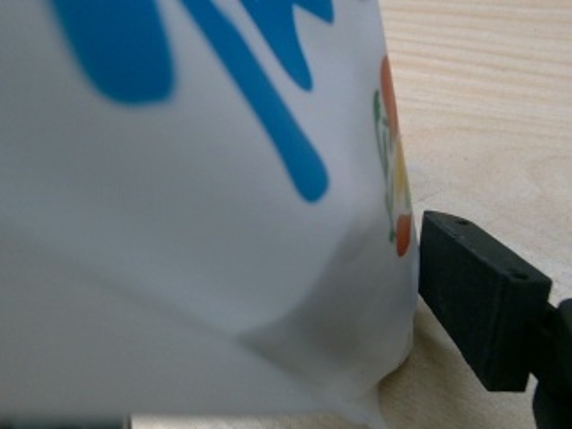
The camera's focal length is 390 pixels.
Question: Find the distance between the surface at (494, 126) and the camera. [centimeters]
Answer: It's roughly 14.3 centimeters from the lens.

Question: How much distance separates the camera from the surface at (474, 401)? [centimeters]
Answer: About 10.2 centimeters.

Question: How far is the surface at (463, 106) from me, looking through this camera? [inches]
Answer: Somewhere near 6.0 inches.

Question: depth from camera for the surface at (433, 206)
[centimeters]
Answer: 13.4 centimeters from the camera.

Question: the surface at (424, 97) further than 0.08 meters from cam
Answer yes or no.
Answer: yes

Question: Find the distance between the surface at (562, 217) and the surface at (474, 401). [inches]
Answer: About 2.4 inches.

